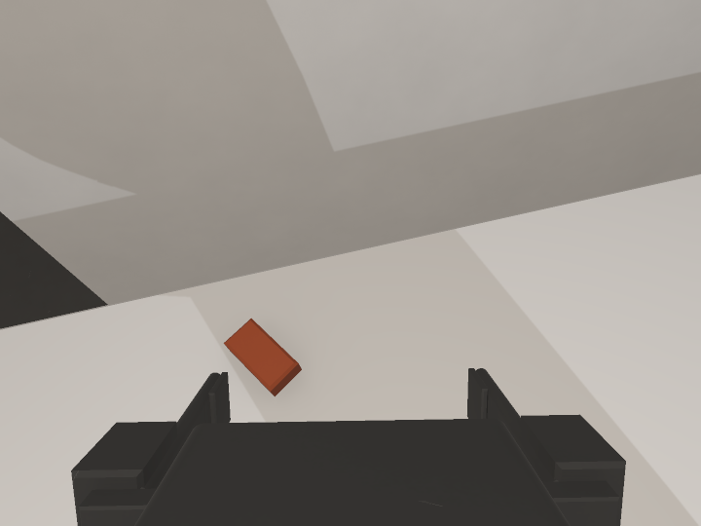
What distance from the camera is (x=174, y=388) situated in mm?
228

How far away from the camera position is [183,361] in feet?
0.77

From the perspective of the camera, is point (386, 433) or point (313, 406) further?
point (313, 406)

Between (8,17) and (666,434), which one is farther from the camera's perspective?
(8,17)

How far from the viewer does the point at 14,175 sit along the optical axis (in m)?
0.42

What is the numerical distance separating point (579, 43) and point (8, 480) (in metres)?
0.49

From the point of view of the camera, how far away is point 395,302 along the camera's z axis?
9.44 inches

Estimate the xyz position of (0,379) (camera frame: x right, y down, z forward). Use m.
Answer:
(-0.169, 0.056, 0.238)

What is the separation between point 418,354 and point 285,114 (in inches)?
10.65

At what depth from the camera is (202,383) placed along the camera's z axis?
228 millimetres

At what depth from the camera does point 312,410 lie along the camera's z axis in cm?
21.7

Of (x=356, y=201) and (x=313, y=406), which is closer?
(x=313, y=406)

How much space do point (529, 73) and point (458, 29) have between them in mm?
91

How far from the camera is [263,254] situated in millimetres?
586

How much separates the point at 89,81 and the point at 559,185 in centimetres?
49.8

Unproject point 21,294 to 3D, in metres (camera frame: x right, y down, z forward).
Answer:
(-0.761, 0.073, 1.143)

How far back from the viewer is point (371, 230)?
589mm
